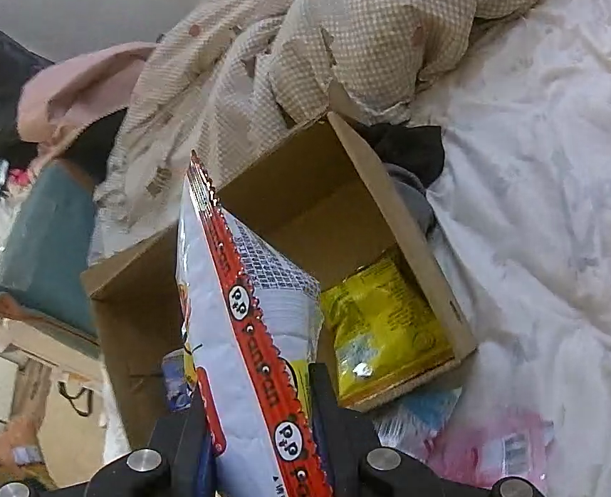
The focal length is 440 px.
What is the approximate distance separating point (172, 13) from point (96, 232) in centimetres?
104.5

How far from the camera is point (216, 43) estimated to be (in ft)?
2.083

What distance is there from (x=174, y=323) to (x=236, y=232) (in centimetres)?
37.1

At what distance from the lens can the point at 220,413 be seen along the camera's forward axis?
0.086 meters

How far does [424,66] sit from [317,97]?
13.4 centimetres

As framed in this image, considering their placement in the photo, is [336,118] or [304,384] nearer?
[304,384]

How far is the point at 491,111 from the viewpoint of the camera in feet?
1.261

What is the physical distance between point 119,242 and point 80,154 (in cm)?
33.7

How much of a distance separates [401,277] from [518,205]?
0.378ft

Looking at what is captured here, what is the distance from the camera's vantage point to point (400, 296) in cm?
29.9

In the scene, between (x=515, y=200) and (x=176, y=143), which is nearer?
(x=515, y=200)

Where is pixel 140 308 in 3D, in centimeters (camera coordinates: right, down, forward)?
(-16.8, 6.1, 42.3)

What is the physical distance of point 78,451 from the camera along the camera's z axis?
1469 millimetres

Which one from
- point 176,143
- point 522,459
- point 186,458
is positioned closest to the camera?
point 186,458

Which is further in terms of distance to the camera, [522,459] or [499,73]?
[499,73]

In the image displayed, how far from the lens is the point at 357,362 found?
0.970 ft

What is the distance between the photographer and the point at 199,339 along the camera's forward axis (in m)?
0.096

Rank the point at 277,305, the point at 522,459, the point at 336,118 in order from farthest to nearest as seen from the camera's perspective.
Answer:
the point at 336,118
the point at 522,459
the point at 277,305

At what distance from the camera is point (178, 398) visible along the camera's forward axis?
357mm

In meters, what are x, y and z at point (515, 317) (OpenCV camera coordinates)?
(0.148, 0.046, 0.279)

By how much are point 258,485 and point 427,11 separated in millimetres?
435

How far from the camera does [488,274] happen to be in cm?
31.4

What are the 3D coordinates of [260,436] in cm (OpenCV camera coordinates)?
(-0.8, 3.7, 8.1)
